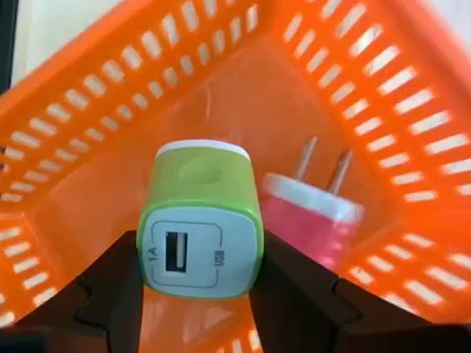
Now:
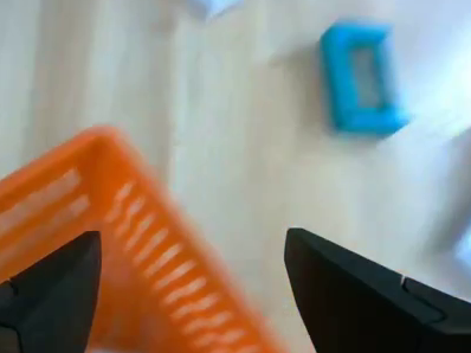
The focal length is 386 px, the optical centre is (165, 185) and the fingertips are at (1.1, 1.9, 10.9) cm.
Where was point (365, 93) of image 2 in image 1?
out of view
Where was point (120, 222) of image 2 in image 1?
[305, 31]
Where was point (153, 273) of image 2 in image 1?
[344, 96]
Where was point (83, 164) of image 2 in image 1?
out of view
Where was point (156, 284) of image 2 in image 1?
[349, 110]
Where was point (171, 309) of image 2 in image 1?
[366, 141]
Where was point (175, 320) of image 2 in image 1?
[371, 153]
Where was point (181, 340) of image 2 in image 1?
[376, 177]
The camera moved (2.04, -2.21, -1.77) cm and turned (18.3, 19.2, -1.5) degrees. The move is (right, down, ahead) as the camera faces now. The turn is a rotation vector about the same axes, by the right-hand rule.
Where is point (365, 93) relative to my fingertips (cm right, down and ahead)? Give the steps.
In image 1: out of view, so can't triangulate
Depth by eye ≈ 21.2 cm
Right of the camera = (x - centre x) × depth / focal length = (365 - 165) × 21.2 / 386 = 11.0 cm
Down from the camera = (y - centre y) × depth / focal length = (93 - 185) × 21.2 / 386 = -5.1 cm
From the fingertips = (right, down, depth) - fingertips = (11.0, -5.1, 21.2) - (1.1, 1.9, 10.9) = (9.9, -7.0, 10.3) cm
Between the fingers? no
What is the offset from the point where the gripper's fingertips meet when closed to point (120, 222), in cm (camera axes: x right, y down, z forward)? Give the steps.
In image 1: (305, 31)
Lens distortion: small
With the camera's turn undone = (305, 31) rotated by (-18.3, -19.2, 1.5) degrees = (166, 169)
Disparity in y = 169 - 222 = -53 px
Pixels from centre = 169 - 185 = -16 px
Depth = (focal length × move down - pixels from centre × move ahead) / disparity = (386 × (-2.21) - (-16) × (-1.77)) / (-53) = (-853.06 - 28.32) / (-53) = -881.38 / (-53) = 16.6 cm
Right of the camera = (x - centre x) × depth / focal length = (120 - 165) × 16.6 / 386 = -1.9 cm
Down from the camera = (y - centre y) × depth / focal length = (222 - 185) × 16.6 / 386 = 1.6 cm
From the fingertips = (right, down, depth) - fingertips = (-1.9, 1.6, 16.6) - (1.1, 1.9, 10.9) = (-3.0, -0.3, 5.7) cm
Between the fingers? no
